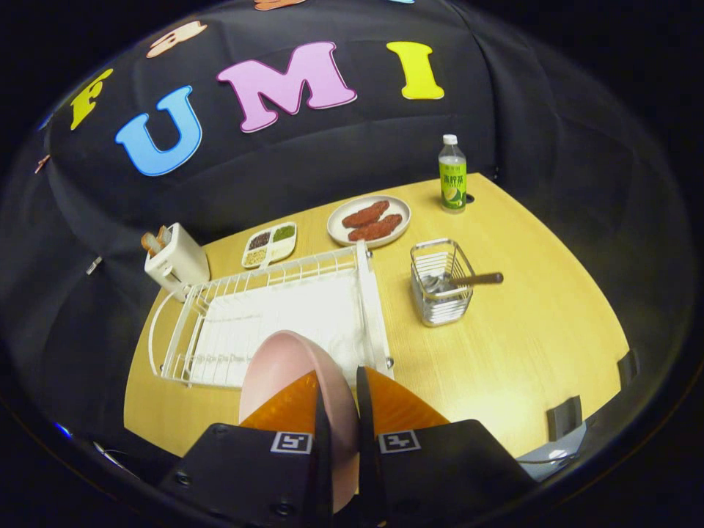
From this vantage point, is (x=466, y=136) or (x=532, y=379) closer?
(x=532, y=379)

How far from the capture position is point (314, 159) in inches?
25.45

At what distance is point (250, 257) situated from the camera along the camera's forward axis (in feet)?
1.91

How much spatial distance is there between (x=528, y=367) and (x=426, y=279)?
22.9 cm

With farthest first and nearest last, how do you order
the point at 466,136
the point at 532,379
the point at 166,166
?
1. the point at 466,136
2. the point at 166,166
3. the point at 532,379

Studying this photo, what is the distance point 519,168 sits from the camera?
2.270ft

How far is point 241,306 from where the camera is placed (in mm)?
471

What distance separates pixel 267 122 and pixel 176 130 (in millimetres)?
290

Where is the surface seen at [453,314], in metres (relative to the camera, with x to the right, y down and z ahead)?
(0.148, 0.083, 0.320)

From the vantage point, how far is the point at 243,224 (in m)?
0.74

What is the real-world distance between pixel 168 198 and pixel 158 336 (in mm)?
501

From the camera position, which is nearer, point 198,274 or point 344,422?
point 344,422

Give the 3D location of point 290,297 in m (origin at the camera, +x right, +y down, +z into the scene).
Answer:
(-0.122, 0.075, 0.459)

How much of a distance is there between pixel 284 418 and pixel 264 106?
0.74 metres

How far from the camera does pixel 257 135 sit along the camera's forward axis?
550 mm

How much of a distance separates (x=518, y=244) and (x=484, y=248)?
0.269ft

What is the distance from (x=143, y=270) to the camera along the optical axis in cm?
70.2

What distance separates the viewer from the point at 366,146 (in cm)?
64.7

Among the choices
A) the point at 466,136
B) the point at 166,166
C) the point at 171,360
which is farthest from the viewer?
the point at 466,136

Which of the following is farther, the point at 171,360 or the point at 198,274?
the point at 198,274

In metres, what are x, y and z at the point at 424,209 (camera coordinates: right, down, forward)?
(0.183, -0.160, 0.577)

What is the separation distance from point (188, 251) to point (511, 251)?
2.451 ft

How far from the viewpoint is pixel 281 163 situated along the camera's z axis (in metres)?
0.63
